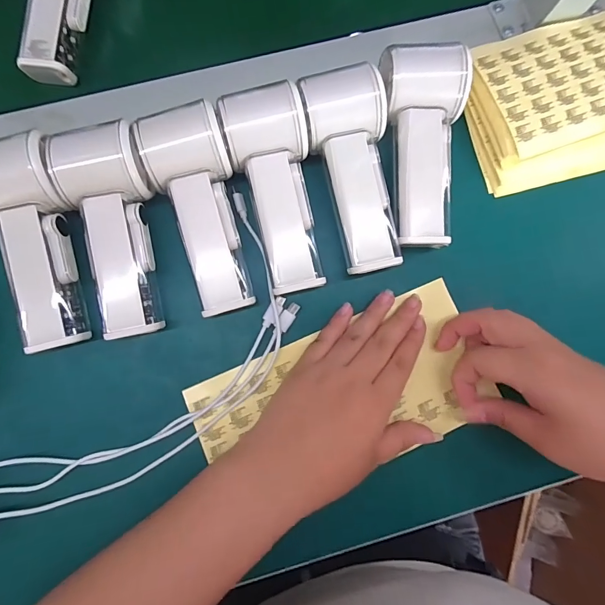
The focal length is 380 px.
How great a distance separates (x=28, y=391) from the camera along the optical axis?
279mm

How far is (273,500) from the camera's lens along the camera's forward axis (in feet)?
0.747

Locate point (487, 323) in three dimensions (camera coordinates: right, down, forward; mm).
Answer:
(125, 13, 264)

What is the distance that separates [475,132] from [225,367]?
28.1 cm

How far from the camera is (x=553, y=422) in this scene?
0.238m

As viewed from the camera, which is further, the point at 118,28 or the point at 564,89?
the point at 118,28

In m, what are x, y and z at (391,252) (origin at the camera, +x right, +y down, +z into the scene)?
(0.064, -0.039, 0.277)

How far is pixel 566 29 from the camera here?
303 mm

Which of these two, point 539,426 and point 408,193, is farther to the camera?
point 408,193

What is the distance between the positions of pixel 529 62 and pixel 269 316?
29.3 centimetres

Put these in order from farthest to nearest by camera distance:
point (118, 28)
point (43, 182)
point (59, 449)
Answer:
point (118, 28)
point (59, 449)
point (43, 182)

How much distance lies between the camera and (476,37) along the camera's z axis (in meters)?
0.320

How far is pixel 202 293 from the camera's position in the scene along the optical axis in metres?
0.267

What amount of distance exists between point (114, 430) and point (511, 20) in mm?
480

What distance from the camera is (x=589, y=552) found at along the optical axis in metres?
0.876

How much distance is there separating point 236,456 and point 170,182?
0.191 m

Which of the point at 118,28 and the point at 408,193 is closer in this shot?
the point at 408,193

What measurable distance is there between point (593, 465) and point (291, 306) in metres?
0.204

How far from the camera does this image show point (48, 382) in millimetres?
278

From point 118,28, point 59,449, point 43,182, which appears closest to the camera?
point 43,182

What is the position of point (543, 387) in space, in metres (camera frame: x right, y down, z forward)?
(0.143, 0.049, 0.238)

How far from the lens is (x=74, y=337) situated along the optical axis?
26.2 cm

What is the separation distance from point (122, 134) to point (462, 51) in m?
0.245
